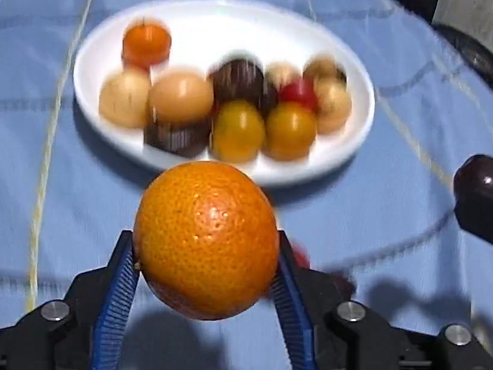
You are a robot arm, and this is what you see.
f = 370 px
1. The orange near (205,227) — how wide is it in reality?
I'd say 4.0 cm.
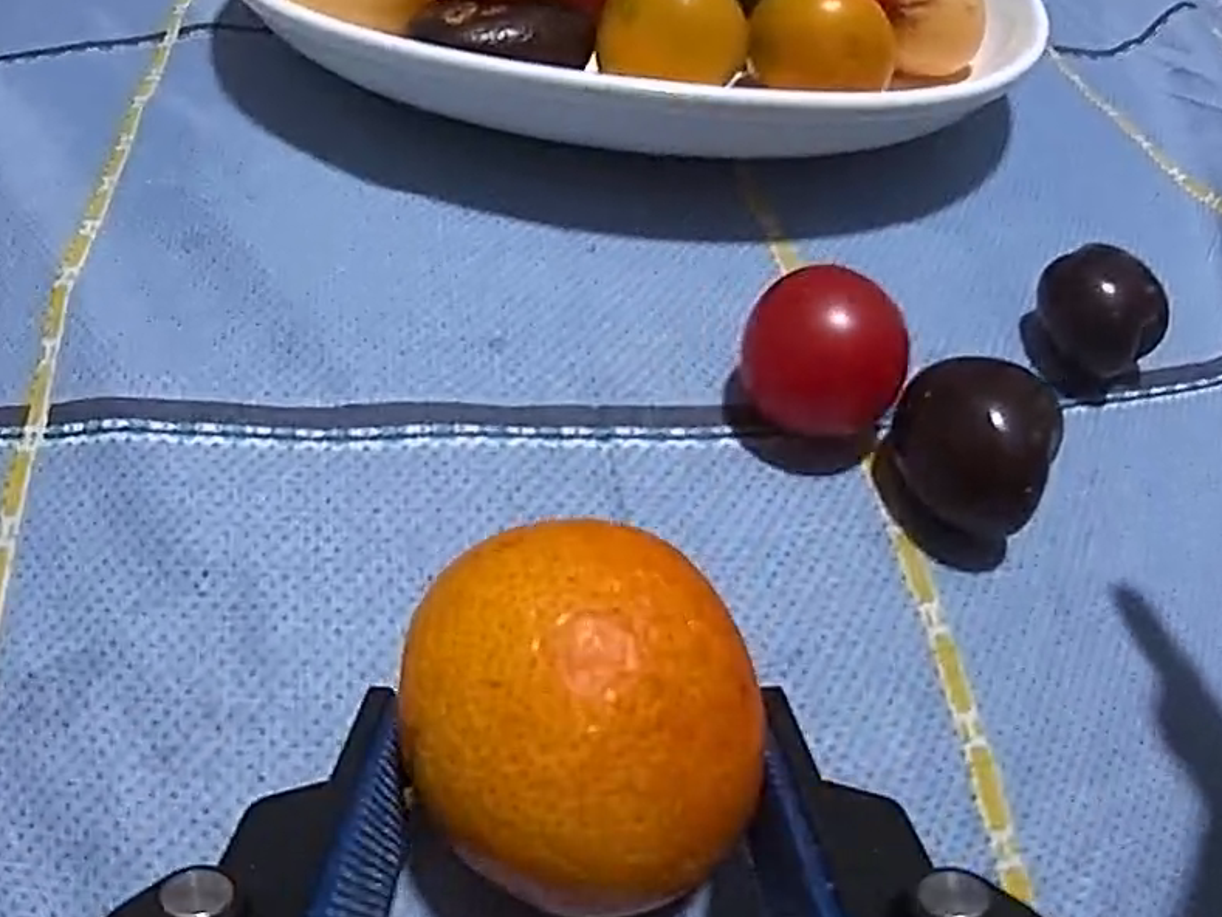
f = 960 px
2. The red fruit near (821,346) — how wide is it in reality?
I'd say 2.9 cm.
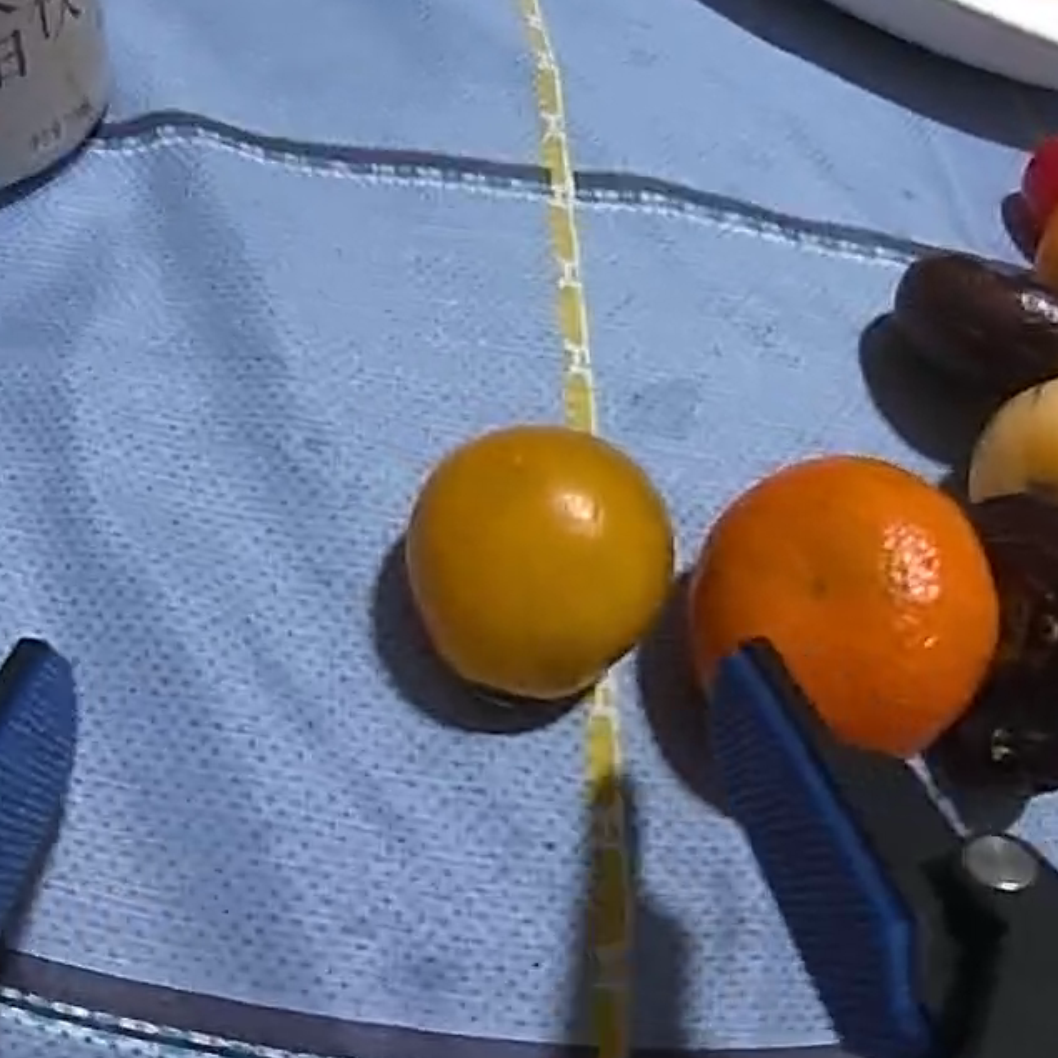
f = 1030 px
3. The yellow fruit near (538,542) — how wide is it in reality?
I'd say 3.6 cm.
